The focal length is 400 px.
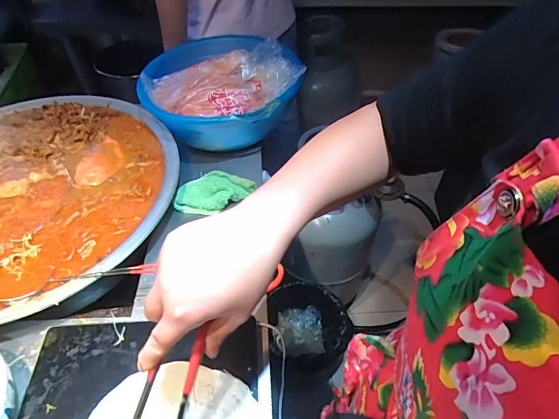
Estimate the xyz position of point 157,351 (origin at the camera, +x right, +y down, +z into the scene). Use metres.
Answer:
(-0.096, 0.111, 0.304)

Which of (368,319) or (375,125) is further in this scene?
(368,319)

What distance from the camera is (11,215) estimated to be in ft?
2.189

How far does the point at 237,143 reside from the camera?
83.1 centimetres

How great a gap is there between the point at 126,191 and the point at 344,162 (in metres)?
0.478

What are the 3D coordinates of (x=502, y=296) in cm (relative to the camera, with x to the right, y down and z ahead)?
(11.0, 4.3, 20.4)

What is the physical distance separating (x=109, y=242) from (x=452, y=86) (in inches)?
21.06

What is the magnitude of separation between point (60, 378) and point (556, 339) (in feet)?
1.777

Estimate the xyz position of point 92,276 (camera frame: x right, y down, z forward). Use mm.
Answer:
(-277, 99, 568)

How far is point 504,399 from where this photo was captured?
0.196 metres

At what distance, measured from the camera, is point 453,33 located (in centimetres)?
149.1

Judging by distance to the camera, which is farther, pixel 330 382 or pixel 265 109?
pixel 330 382

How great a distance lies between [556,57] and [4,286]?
2.258 ft

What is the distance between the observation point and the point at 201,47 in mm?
943

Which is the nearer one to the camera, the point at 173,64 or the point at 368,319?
the point at 173,64

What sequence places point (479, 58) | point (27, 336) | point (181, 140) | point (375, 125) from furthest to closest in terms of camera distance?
point (181, 140) → point (27, 336) → point (375, 125) → point (479, 58)

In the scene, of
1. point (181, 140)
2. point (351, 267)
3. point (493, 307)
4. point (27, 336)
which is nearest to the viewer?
point (493, 307)

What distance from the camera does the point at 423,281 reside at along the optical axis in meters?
0.270

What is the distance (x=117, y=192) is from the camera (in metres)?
0.709

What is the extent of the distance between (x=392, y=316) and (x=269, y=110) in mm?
994

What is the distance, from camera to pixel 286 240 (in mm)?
301

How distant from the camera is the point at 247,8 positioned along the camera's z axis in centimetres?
107.5

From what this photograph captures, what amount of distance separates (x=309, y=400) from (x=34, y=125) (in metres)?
1.067
